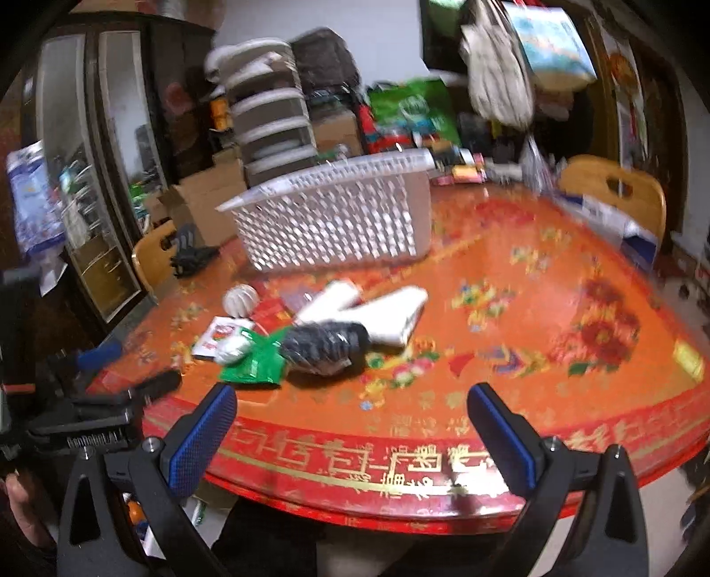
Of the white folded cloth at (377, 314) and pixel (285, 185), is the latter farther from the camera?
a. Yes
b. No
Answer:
a
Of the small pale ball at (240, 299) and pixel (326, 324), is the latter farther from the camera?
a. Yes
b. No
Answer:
b
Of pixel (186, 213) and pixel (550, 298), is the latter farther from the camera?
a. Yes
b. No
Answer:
b
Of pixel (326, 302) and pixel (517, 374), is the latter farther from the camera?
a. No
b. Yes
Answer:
a
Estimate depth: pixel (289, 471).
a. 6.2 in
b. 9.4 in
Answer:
a
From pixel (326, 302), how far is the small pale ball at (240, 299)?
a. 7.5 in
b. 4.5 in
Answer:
b
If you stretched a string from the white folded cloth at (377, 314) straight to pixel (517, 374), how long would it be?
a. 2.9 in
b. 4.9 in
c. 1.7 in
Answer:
b
